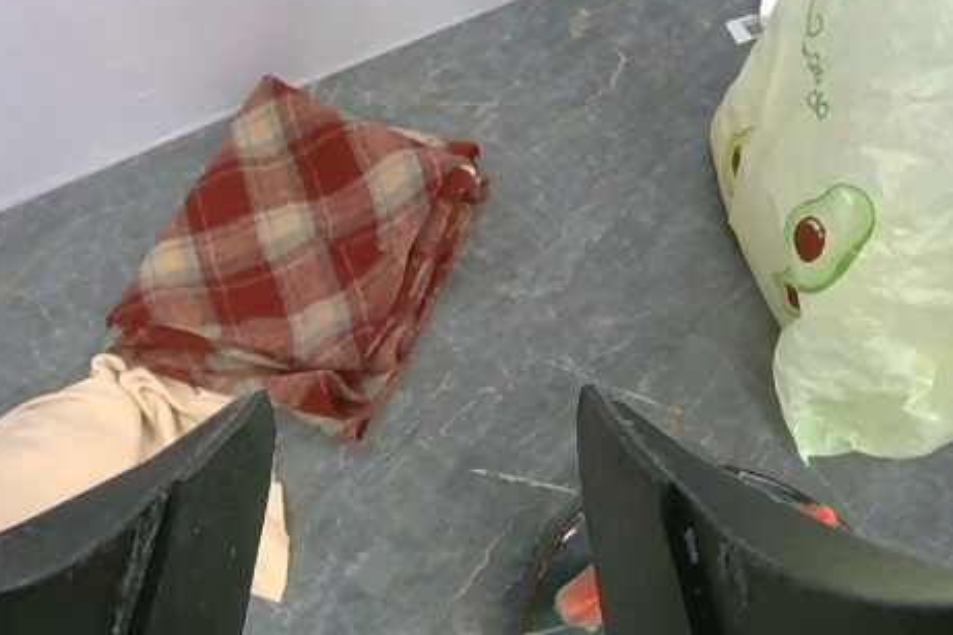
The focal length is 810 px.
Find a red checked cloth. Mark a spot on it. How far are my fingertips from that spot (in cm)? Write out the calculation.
Where the fingertips would meet: at (422, 408), depth ≈ 14.9 cm
Red checked cloth: at (292, 278), depth ≈ 58.4 cm
Forward = object depth − fingertip depth = 58.4 − 14.9 = 43.5 cm
Right of the fingertips ≈ -9.9 cm
Down from the fingertips ≈ -3.9 cm
Straight-line distance = √(forward² + right² + down²) = √(43.5² + (-9.9)² + (-3.9)²) = 44.8 cm
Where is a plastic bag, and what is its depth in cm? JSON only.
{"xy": [896, 137], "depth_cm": 35.3}
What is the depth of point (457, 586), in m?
0.495
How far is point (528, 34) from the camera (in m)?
0.704
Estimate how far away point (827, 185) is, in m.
0.385
